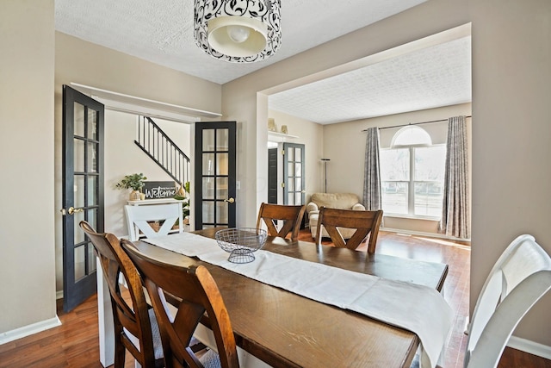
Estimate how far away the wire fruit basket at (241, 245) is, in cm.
156.9
